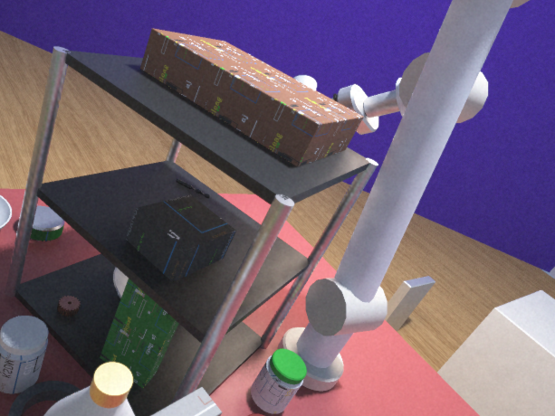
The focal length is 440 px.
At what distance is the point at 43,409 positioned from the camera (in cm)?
59.4

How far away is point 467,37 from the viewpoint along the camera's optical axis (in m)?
0.669

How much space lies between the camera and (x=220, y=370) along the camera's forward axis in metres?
0.779

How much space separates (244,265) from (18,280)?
0.468 m

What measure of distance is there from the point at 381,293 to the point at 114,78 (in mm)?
597

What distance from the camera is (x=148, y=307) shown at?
0.622 meters

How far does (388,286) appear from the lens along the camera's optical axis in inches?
107.64

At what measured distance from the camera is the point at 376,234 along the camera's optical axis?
2.511 feet

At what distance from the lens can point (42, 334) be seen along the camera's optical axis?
0.581 meters

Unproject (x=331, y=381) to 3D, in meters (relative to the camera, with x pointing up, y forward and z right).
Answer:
(-0.330, 0.858, 0.102)

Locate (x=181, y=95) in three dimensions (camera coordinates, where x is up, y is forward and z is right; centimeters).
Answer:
(15.5, 59.8, -13.2)

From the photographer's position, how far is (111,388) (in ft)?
1.074

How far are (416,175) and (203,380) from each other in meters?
0.489

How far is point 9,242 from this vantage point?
0.819m

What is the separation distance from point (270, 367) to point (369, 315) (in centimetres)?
20.3

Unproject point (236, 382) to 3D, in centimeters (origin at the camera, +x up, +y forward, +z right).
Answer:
(-31.2, 79.2, -7.4)
